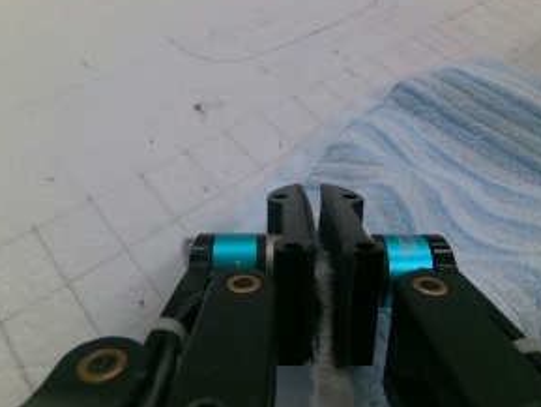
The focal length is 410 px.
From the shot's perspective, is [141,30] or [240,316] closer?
[240,316]

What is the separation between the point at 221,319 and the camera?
0.204ft

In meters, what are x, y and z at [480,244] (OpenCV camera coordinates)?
(0.066, 0.013, 0.127)

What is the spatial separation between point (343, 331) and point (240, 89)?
0.14 meters

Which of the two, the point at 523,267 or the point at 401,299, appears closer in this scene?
the point at 401,299

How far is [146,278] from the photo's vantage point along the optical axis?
130mm

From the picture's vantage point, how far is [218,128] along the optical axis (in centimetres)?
17.2

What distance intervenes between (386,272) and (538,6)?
30.4 centimetres

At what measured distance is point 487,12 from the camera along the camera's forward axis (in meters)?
0.27

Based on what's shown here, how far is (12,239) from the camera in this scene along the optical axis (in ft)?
0.43

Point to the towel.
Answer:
[510, 180]

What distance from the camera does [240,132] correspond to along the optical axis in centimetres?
17.3

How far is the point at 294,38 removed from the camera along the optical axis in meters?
0.22

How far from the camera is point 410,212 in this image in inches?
5.32

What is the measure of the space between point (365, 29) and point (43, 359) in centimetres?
22.2

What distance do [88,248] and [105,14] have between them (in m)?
0.14

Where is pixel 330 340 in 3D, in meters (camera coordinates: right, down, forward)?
(0.013, 0.029, 0.087)

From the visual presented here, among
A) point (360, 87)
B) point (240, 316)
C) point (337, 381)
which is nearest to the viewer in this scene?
point (240, 316)
